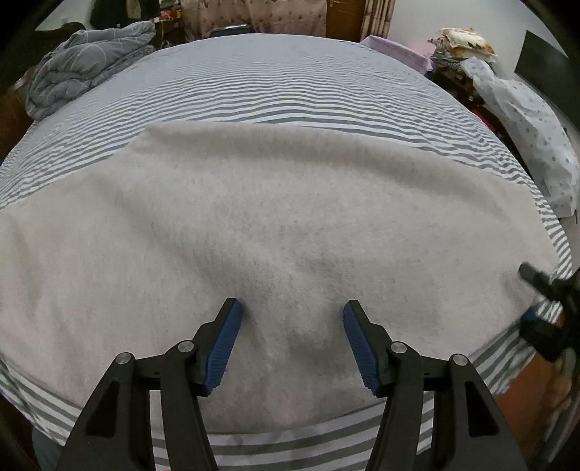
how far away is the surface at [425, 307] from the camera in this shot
0.134 m
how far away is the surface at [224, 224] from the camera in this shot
0.151 m
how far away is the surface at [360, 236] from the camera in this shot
0.155 m
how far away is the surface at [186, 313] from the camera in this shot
0.119 m
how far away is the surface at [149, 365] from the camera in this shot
0.066 m
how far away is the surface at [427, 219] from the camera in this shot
0.170 m
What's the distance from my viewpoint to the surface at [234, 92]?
0.263 m
